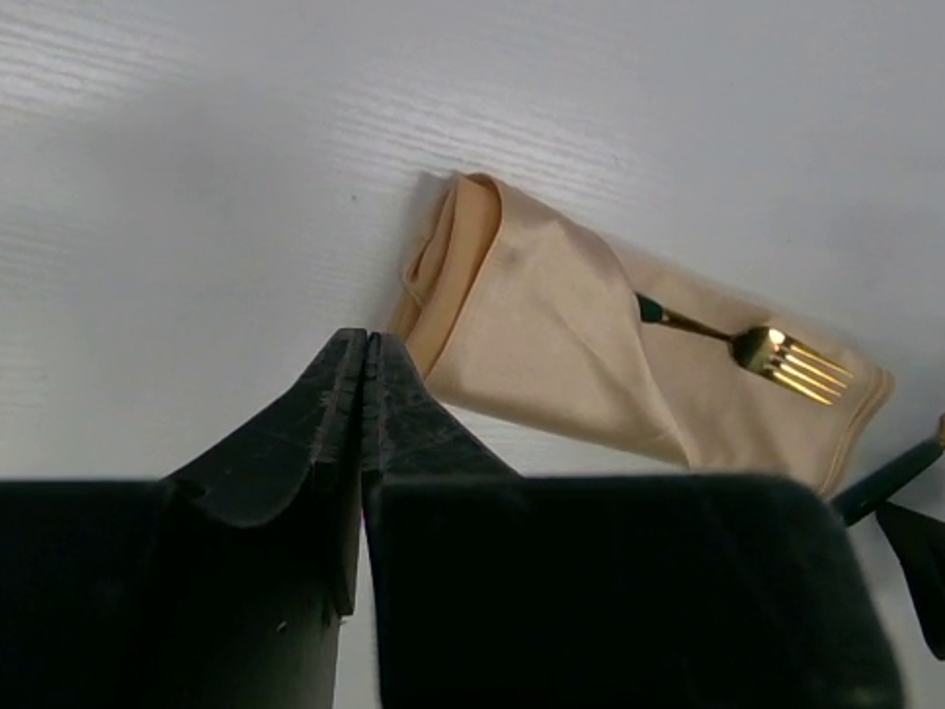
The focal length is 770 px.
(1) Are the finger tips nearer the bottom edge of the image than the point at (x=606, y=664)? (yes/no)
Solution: No.
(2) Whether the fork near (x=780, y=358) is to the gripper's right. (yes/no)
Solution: Yes.
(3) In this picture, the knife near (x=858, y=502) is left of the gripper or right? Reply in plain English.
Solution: Horizontally, the knife near (x=858, y=502) is offset from the gripper to the right.
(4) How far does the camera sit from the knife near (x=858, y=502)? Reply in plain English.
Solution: Along the camera's viewing axis, the knife near (x=858, y=502) is 41.0 centimetres out.
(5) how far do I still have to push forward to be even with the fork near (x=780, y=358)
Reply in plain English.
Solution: The fork near (x=780, y=358) lies ahead of the gripper tips, along the gripper axis, by 10.9 centimetres.
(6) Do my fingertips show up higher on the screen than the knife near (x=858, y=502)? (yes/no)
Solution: Yes.
